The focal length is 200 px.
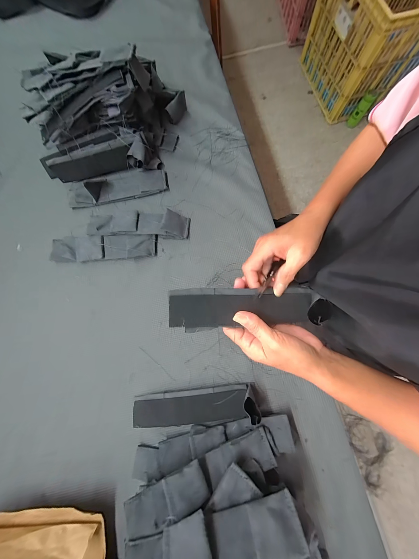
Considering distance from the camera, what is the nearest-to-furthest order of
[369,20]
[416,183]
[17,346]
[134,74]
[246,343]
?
1. [416,183]
2. [246,343]
3. [134,74]
4. [17,346]
5. [369,20]

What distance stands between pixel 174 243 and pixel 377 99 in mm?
1800

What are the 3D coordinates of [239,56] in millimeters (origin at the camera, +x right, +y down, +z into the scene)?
(228, -1701, 1510)

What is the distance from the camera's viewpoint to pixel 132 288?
367mm

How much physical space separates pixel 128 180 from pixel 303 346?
43.2cm

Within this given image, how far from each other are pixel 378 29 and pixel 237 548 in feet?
5.791

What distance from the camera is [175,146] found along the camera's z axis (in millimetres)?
431

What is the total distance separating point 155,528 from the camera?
0.777 feet

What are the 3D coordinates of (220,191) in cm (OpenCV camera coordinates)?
(2.2, -17.9, 40.4)

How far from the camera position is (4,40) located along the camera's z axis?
549 millimetres

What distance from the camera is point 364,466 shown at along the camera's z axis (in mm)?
1036

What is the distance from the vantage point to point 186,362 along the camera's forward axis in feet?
1.112

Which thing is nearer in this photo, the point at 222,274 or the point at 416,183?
the point at 416,183

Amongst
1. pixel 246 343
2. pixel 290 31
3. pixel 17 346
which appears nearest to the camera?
pixel 246 343

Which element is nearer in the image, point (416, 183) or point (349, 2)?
point (416, 183)

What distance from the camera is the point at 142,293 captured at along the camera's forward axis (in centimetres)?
36.5

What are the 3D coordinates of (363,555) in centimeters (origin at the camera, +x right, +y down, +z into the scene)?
(22.1, 39.6, 28.4)

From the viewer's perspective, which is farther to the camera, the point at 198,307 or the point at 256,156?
the point at 256,156

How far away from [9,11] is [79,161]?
70.4 cm

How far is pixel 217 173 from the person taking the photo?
413 millimetres

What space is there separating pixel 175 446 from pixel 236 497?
0.329 feet

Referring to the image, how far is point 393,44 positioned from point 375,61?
0.072 meters

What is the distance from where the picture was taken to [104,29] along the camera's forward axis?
0.569m
